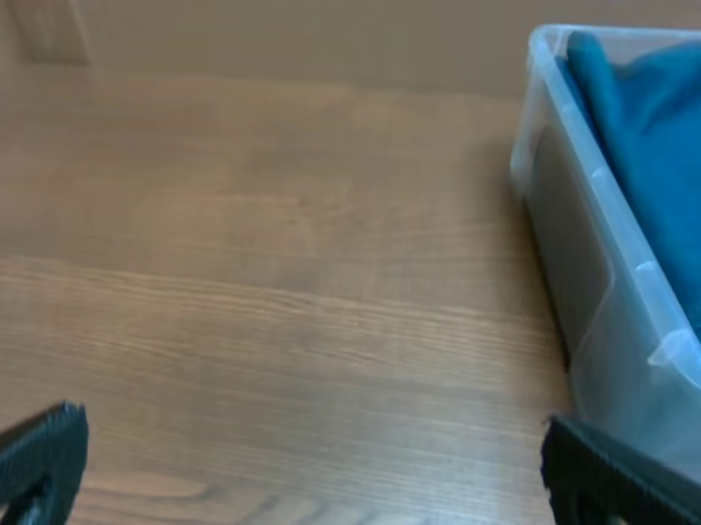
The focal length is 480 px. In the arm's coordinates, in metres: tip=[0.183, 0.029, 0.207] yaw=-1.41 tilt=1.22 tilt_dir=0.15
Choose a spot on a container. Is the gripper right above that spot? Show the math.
Container: at (692, 413)
Spot straight below the gripper: below the image
Offset right in the image ≈ 0.182 m
Offset up in the image ≈ 0.062 m
Image right, in the arm's axes = (cos(yaw), sin(yaw)) = (cos(-1.41), sin(-1.41)) = (0.160, -0.987)
Image up, in the arm's axes = (-sin(yaw), cos(yaw)) = (0.987, 0.160)
Move = offset right · image right + offset up · image up = 0.182 · (0.160, -0.987) + 0.062 · (0.987, 0.160) = (0.090, -0.170) m
Goal = tip + move = (0.183, 0.029) + (0.090, -0.170) = (0.273, -0.141) m
Distance to move = √(0.090² + (-0.170)²) = 0.192 m
Lined up (within 0.02 m)? 0.192 ≥ 0.02, so no
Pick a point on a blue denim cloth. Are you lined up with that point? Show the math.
Blue denim cloth: at (682, 107)
Spot straight below the gripper: below the image
Offset right in the image ≈ 0.290 m
Offset up in the image ≈ 0.302 m
Image right, in the arm's axes = (cos(yaw), sin(yaw)) = (cos(-1.41), sin(-1.41)) = (0.160, -0.987)
Image up, in the arm's axes = (-sin(yaw), cos(yaw)) = (0.987, 0.160)
Move = offset right · image right + offset up · image up = 0.290 · (0.160, -0.987) + 0.302 · (0.987, 0.160) = (0.344, -0.238) m
Goal = tip + move = (0.183, 0.029) + (0.344, -0.238) = (0.527, -0.209) m
Distance to move = √(0.344² + (-0.238)²) = 0.418 m
Lined up (within 0.02 m)? 0.418 ≥ 0.02, so no
